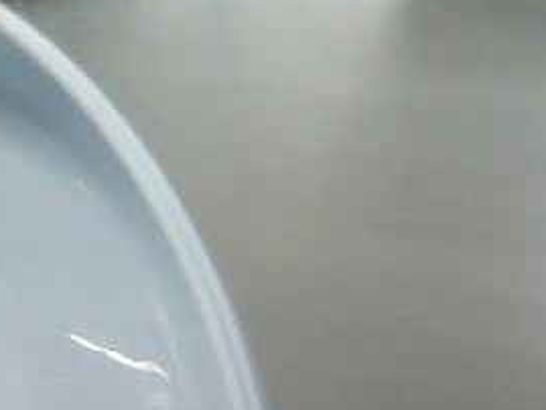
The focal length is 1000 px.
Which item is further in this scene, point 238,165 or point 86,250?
point 238,165

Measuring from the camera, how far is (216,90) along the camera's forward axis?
276.8 cm

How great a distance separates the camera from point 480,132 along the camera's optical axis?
256.1 cm

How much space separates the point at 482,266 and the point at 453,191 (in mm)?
315

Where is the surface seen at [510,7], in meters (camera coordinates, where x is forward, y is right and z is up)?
(3.418, 0.797, 0.666)

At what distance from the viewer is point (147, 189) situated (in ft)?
0.431

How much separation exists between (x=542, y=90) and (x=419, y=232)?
89.3 centimetres

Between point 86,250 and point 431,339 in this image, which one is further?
point 431,339

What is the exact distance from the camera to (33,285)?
0.150 metres

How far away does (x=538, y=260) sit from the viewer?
2032 mm

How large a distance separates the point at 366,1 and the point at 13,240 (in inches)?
134.12

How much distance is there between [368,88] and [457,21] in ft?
2.152

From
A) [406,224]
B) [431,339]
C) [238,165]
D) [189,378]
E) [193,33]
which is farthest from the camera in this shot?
[193,33]

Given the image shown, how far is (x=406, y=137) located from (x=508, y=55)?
67.6 centimetres

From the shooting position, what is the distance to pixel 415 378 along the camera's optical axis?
1.702m

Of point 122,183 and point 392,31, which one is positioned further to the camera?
point 392,31

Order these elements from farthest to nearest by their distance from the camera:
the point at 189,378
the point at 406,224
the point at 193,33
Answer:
the point at 193,33 → the point at 406,224 → the point at 189,378

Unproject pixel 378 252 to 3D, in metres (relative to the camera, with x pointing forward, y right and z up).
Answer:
(2.045, 0.215, -0.097)

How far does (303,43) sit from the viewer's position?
10.199 feet

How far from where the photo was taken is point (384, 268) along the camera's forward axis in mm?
1993

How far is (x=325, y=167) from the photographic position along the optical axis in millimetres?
2380

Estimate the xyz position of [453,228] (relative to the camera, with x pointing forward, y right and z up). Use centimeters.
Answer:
(213.8, 38.3, -5.0)

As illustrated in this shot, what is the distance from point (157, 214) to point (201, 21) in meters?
3.197
